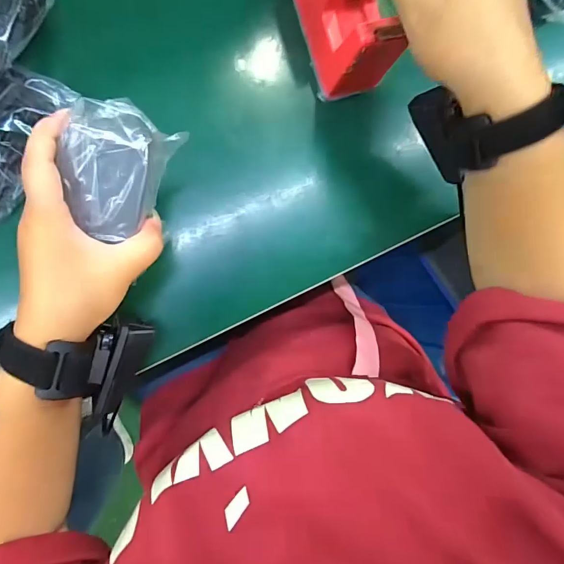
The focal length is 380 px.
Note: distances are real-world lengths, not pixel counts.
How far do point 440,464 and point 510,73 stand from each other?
20.9 centimetres

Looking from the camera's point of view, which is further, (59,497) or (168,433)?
(168,433)

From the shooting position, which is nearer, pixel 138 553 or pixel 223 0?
pixel 138 553

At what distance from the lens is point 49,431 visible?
0.770ft

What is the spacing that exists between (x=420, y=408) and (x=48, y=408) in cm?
22.5

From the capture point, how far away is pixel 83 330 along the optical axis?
21.8 centimetres

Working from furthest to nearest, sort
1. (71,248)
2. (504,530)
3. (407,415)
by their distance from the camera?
(407,415)
(71,248)
(504,530)

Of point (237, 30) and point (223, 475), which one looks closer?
point (223, 475)

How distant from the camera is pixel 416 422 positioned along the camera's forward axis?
0.23 metres

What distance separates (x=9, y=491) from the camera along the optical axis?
0.24m

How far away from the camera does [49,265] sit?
0.659 feet

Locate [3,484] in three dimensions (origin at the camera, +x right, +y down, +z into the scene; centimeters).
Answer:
(-18.1, 13.1, 23.3)

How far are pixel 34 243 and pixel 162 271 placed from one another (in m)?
0.16

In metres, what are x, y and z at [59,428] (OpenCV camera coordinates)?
(-0.148, 0.096, 0.240)

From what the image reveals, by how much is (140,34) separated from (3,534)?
40.2 centimetres

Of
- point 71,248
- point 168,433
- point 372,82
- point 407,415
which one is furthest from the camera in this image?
point 168,433

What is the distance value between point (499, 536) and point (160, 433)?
0.35 metres

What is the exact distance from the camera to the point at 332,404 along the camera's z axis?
9.92 inches

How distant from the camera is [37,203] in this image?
19.7 centimetres

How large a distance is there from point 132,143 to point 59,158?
0.04 m

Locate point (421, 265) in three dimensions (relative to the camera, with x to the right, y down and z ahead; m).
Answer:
(0.242, -0.032, 0.714)

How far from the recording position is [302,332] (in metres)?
0.41

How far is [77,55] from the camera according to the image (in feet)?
0.96
